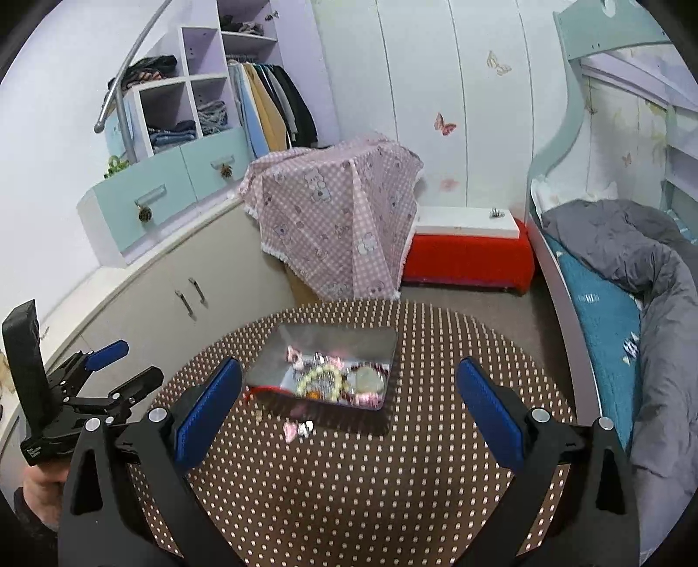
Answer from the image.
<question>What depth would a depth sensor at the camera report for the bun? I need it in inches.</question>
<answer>I can't see the bun here.</answer>
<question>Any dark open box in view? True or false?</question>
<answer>true</answer>
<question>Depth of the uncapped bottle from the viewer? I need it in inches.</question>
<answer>I can't spot any uncapped bottle.</answer>
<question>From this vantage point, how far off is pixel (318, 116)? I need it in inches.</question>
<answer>about 52.1 in</answer>
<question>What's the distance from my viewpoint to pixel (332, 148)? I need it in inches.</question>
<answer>about 46.5 in</answer>
